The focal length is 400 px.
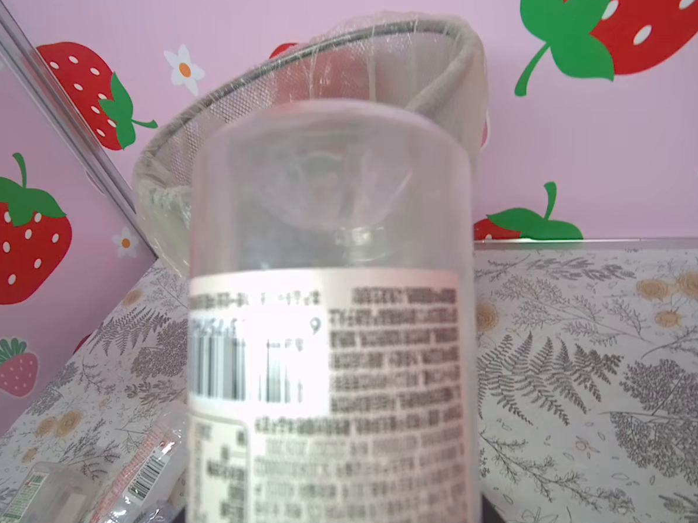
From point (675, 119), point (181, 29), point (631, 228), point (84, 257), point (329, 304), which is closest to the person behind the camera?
point (329, 304)

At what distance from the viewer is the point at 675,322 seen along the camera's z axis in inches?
15.37

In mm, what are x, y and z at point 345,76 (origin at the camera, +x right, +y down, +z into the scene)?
(-4, -174, 408)

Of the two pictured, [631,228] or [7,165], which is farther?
[7,165]

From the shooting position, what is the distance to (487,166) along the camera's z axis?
1.687 ft

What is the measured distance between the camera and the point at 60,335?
68.3 cm

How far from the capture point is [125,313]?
2.247ft

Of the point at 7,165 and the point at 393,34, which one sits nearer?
the point at 393,34

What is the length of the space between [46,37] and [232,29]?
13.30 inches

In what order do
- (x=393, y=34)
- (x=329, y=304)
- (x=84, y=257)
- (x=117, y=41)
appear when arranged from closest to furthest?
(x=329, y=304)
(x=393, y=34)
(x=117, y=41)
(x=84, y=257)

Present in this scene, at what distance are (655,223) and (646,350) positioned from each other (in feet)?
0.60

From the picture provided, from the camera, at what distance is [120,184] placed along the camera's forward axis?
0.77 metres

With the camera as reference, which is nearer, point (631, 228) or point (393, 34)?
point (393, 34)

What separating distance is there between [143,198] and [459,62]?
0.21 metres

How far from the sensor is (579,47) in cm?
40.9

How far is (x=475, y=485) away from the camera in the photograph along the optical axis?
2.60 inches

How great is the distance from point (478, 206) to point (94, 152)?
68.1 centimetres

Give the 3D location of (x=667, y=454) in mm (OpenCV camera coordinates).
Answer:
(253, 144, 313)

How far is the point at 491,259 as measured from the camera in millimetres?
526

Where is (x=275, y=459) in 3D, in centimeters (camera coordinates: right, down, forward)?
(-1.0, 2.5, 5.2)

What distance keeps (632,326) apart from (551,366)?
91 mm

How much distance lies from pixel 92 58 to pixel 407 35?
0.53 m

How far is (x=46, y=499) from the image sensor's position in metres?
0.40
